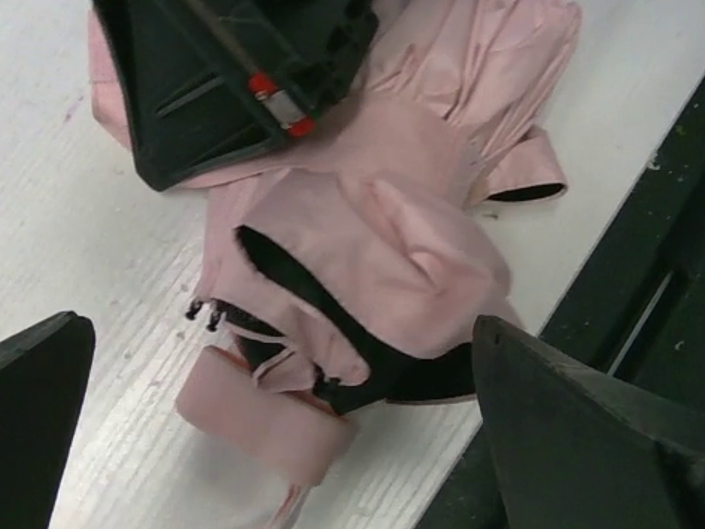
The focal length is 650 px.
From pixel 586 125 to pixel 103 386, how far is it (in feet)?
0.677

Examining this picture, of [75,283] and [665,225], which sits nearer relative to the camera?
[75,283]

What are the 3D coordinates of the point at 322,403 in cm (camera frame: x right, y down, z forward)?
(-1.0, 4.4, 20.5)

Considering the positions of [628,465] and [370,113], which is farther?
[370,113]

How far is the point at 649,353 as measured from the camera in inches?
9.64

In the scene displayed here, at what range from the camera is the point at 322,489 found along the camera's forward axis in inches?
9.08

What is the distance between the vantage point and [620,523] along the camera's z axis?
0.271ft

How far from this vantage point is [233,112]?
7.65 inches

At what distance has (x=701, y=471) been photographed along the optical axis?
0.066 metres

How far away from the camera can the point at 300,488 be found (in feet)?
0.747

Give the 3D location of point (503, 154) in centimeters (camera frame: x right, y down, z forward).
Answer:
(4.9, -3.6, 21.6)

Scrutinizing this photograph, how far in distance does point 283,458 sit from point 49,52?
0.589ft

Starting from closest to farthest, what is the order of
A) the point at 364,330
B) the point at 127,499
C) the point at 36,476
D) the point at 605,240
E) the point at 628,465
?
the point at 628,465 → the point at 36,476 → the point at 364,330 → the point at 127,499 → the point at 605,240

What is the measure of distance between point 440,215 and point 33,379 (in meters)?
0.112

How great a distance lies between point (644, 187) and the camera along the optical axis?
25.6 cm

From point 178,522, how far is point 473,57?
185 mm

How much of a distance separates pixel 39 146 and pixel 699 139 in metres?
0.258

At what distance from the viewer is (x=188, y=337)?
0.234 metres

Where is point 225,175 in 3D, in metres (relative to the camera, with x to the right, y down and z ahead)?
(-0.042, -0.030, 0.212)

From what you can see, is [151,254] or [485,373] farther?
[151,254]

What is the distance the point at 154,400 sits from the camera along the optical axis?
23.1 cm

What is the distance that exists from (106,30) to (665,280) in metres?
0.214

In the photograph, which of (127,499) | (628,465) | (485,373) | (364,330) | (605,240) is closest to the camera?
(628,465)
